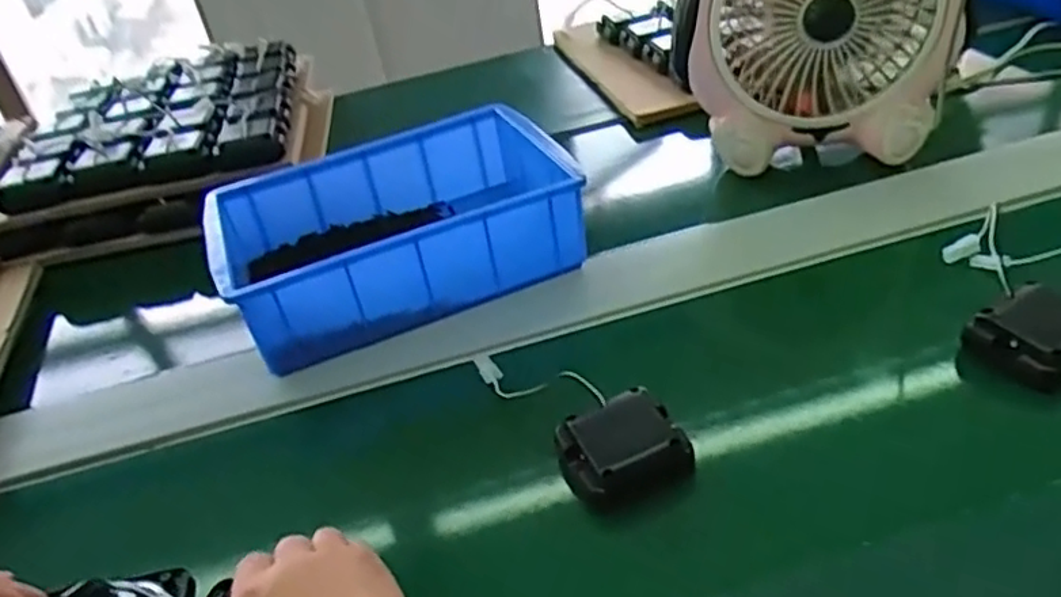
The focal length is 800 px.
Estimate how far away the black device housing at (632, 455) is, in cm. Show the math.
Opposite edges: (564, 480), (682, 429)
Physical size ≈ 8.0 cm
Size in the image = √((682 − 564)² + (480 − 429)²) = 129 px
Depth = focal length × physical size / size in the image = 800 × 8.0 / 129 = 49.6 cm
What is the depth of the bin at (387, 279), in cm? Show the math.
Opposite edges: (219, 293), (579, 164)
Physical size ≈ 33.4 cm
Size in the image = √((579 − 219)² + (293 − 164)²) = 382 px
Depth = focal length × physical size / size in the image = 800 × 33.4 / 382 = 69.9 cm
